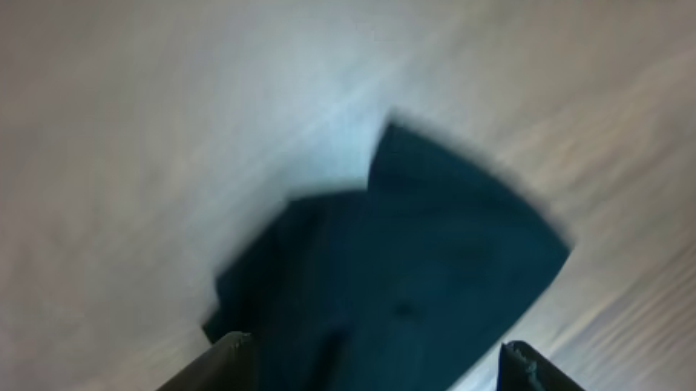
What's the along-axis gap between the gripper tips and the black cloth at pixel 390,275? 27.9 cm
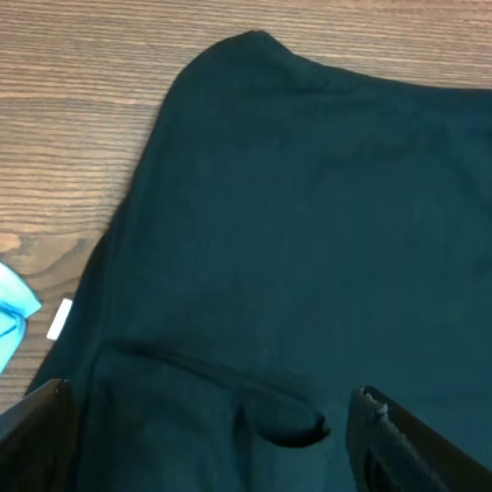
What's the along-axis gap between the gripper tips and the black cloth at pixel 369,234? 20.2 cm
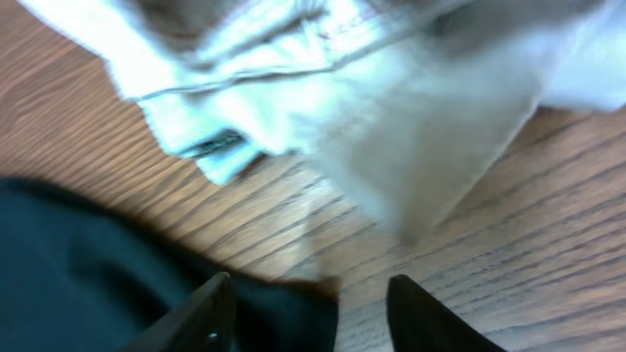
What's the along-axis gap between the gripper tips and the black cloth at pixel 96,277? 6.0 cm
